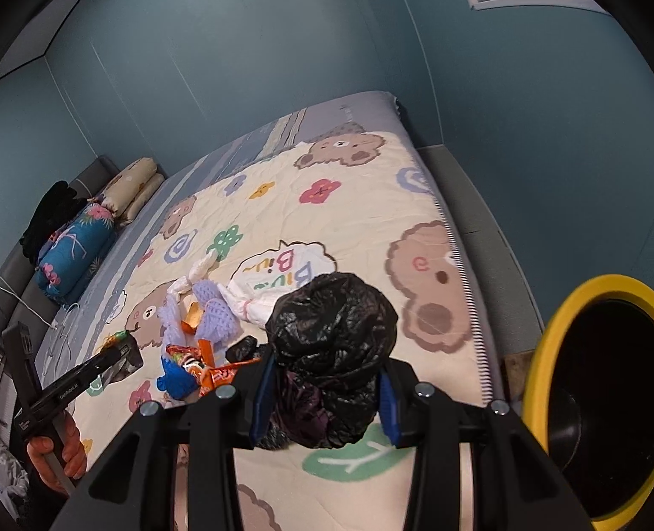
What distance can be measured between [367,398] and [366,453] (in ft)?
0.469

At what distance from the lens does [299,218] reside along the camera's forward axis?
1.539 ft

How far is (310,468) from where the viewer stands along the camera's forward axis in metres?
0.186

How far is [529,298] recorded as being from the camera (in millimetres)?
679

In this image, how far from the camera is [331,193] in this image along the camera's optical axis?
476 mm

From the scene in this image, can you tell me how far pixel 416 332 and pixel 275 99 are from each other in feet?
5.424

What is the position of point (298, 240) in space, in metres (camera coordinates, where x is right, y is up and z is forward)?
(-0.047, 0.042, 0.432)

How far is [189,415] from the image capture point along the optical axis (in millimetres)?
63

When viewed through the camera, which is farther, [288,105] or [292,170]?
[288,105]

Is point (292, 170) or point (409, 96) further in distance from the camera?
point (409, 96)

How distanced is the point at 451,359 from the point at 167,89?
2.098 metres

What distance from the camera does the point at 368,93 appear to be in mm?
1214

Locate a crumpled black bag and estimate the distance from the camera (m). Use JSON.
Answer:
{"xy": [332, 349], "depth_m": 0.088}

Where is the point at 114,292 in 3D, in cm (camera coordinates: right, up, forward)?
(-81.1, -9.3, 75.0)

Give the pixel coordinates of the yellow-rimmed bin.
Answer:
(595, 396)

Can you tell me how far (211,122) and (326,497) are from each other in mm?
1966

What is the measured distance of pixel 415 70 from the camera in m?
1.160

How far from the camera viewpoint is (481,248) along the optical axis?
0.887 meters

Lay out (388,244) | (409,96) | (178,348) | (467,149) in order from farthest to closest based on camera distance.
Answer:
(409,96), (467,149), (388,244), (178,348)
